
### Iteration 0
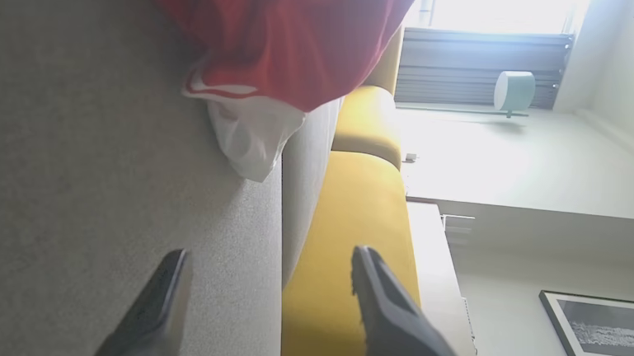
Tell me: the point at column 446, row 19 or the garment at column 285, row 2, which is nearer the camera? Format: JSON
{"value": "garment at column 285, row 2"}


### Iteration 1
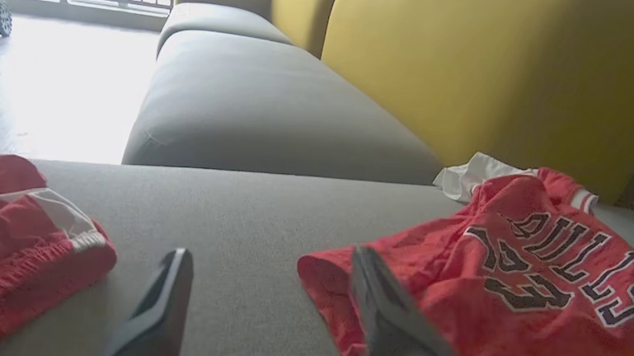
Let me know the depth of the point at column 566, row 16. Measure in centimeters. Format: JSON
{"value_cm": 65}

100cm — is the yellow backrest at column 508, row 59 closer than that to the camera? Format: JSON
{"value": true}

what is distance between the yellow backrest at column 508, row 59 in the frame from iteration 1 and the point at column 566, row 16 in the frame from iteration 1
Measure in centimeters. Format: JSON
{"value_cm": 10}

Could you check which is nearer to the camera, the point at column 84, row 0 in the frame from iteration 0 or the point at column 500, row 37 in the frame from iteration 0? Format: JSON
{"value": "point at column 84, row 0 in the frame from iteration 0"}


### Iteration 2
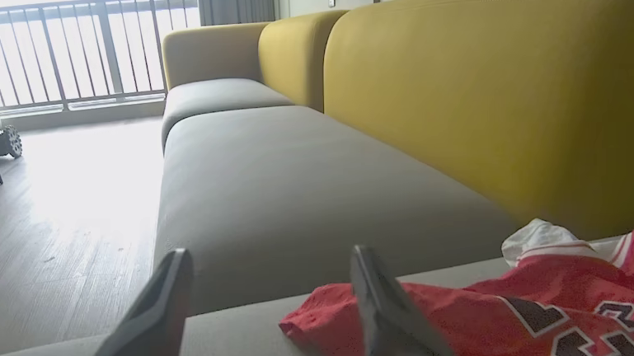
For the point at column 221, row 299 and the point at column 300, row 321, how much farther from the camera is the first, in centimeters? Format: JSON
{"value_cm": 20}

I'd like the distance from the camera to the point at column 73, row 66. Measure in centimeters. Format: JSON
{"value_cm": 310}

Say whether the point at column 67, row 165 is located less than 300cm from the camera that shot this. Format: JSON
{"value": true}


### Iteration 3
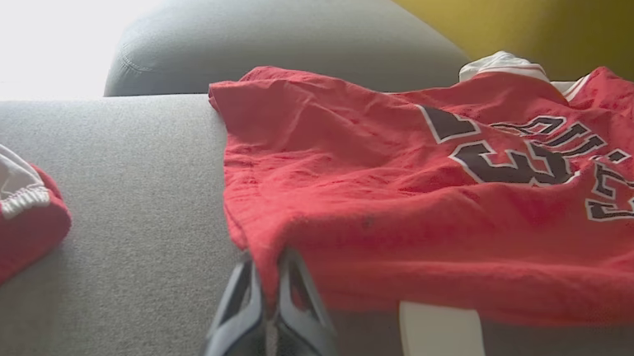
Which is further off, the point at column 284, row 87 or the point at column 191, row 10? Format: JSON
{"value": "point at column 191, row 10"}

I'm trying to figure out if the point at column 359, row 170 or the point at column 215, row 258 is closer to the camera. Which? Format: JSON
{"value": "point at column 215, row 258"}

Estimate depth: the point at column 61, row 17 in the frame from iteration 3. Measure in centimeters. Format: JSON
{"value_cm": 161}

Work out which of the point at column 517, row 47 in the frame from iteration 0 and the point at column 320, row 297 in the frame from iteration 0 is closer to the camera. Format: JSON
{"value": "point at column 320, row 297 in the frame from iteration 0"}


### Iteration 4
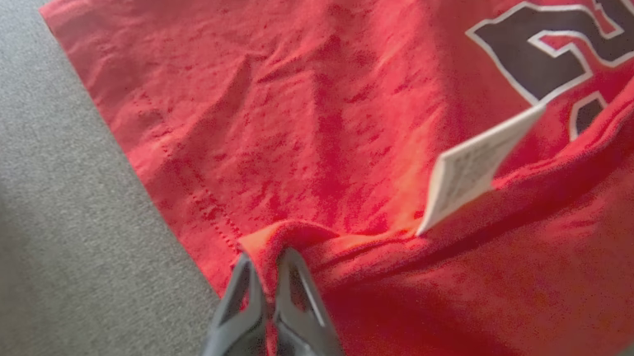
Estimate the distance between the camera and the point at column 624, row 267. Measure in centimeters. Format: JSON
{"value_cm": 12}

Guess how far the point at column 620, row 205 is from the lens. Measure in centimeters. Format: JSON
{"value_cm": 13}

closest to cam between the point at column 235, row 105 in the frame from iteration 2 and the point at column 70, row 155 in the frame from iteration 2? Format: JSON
{"value": "point at column 235, row 105 in the frame from iteration 2"}

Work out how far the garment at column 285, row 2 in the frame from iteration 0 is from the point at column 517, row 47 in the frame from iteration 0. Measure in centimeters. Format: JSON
{"value_cm": 377}

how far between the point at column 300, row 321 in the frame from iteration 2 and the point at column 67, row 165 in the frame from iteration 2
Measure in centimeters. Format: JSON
{"value_cm": 223}

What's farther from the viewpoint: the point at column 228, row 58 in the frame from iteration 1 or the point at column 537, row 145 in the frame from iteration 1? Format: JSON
{"value": "point at column 228, row 58 in the frame from iteration 1"}

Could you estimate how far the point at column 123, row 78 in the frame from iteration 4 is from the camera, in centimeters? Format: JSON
{"value_cm": 15}

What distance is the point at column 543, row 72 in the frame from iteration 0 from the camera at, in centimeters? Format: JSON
{"value_cm": 348}

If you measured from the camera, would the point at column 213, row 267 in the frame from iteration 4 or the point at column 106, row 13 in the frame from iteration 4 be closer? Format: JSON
{"value": "point at column 213, row 267 in the frame from iteration 4"}

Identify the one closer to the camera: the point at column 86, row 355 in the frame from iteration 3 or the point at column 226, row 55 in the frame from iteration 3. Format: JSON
{"value": "point at column 86, row 355 in the frame from iteration 3"}

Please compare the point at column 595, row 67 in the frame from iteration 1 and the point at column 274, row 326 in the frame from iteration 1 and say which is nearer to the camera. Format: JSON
{"value": "point at column 274, row 326 in the frame from iteration 1"}

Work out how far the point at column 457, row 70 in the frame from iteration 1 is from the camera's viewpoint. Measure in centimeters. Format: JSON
{"value_cm": 82}

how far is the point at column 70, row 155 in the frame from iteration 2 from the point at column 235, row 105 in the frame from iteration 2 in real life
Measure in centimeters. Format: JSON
{"value_cm": 141}

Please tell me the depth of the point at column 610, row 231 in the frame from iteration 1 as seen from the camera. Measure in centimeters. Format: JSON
{"value_cm": 38}

